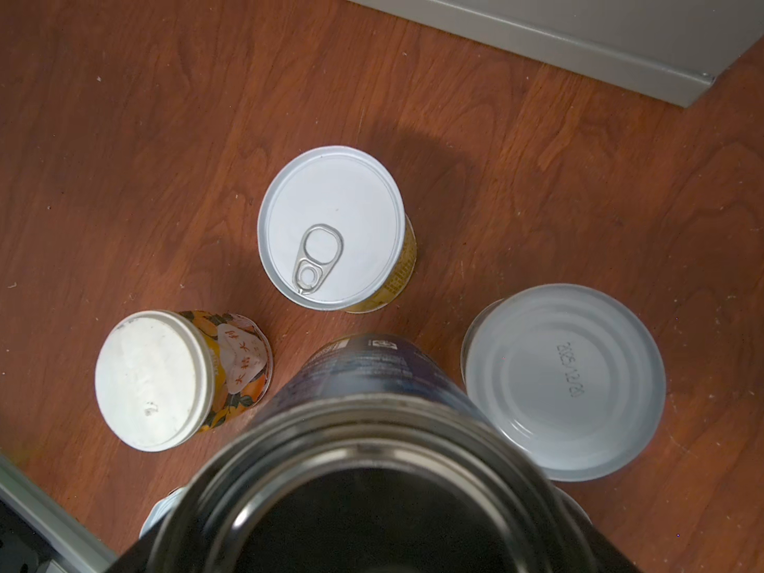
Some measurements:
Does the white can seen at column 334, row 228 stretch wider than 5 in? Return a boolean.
false
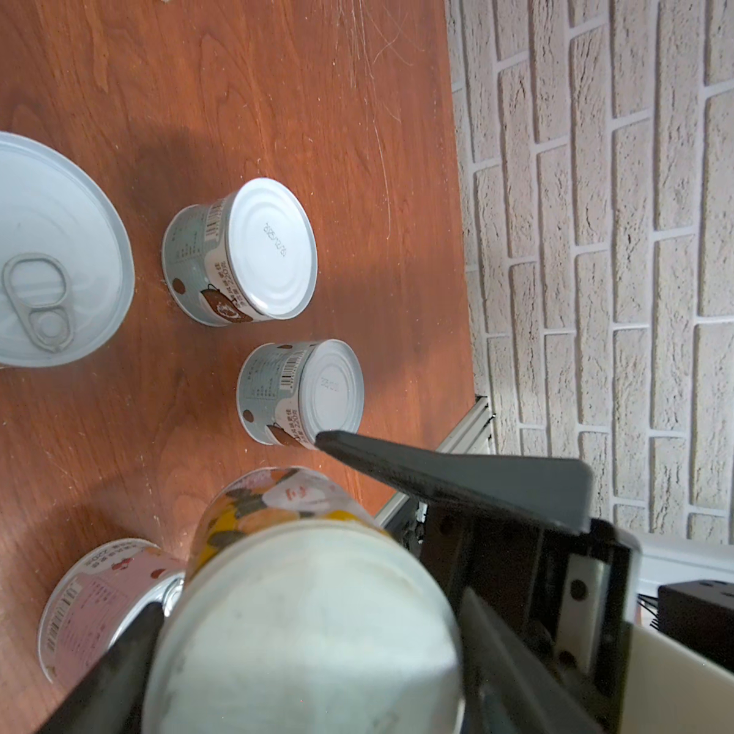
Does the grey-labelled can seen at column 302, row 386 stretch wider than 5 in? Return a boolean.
false
